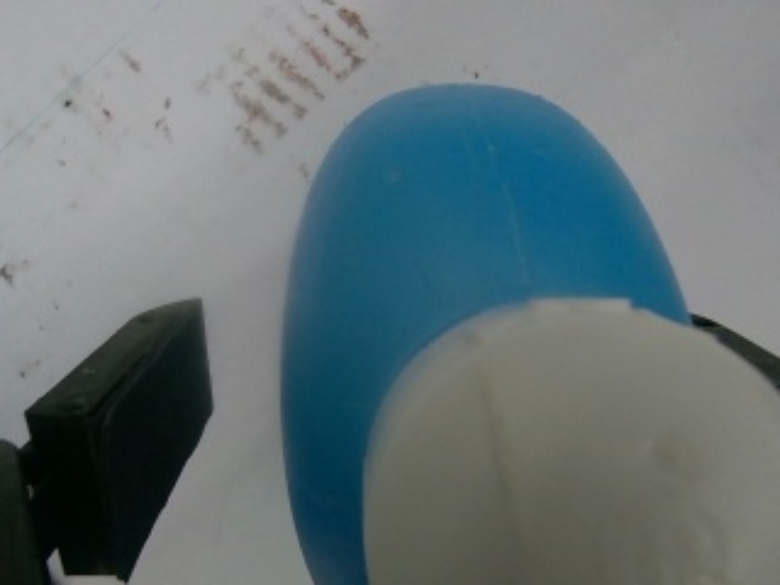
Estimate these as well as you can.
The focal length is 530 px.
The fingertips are 0.110 meters off the work surface.
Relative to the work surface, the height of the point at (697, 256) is 0.000 meters.
